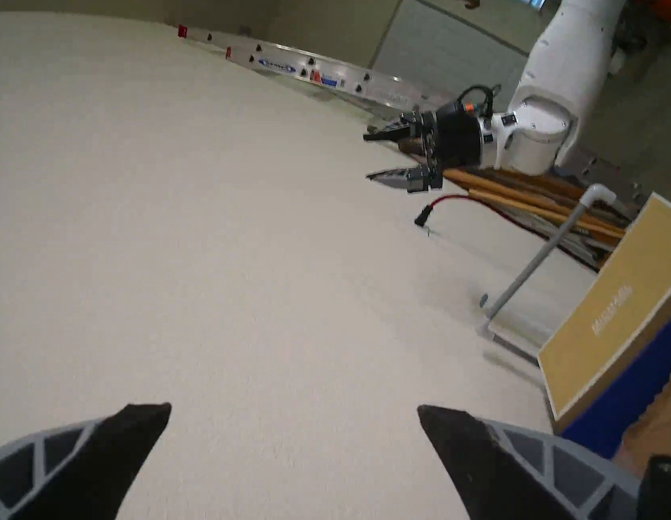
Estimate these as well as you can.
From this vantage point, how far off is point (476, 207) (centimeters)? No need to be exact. 159 cm
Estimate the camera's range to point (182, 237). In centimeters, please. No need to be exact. 56 cm
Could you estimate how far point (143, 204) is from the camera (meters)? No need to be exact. 0.59 m
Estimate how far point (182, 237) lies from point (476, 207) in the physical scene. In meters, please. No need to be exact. 1.31 m
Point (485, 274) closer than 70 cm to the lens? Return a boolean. false
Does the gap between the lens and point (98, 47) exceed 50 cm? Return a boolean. true
